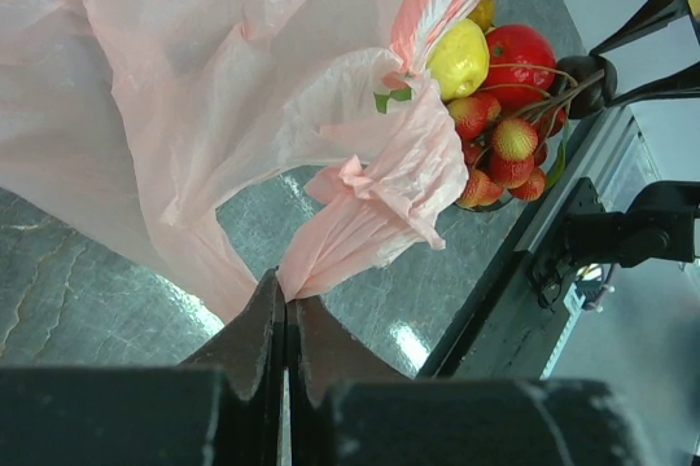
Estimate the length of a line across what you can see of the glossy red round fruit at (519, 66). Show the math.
Physical span ~ 7.9 cm
Edge pixels: (516, 108), (523, 25)
Apparent span = sqrt((523 - 516)**2 + (108 - 25)**2) = 83 px
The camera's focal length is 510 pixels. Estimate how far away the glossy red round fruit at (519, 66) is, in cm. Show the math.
Distance = focal length * physical span / apparent span = 510 * 7.9 / 83 = 48.5 cm
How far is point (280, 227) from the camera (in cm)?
41.0
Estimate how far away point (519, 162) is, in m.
0.451
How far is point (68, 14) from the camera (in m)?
0.270
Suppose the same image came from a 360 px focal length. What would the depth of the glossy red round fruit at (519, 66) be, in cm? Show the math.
Distance = focal length * physical span / apparent span = 360 * 7.9 / 83 = 34.3 cm
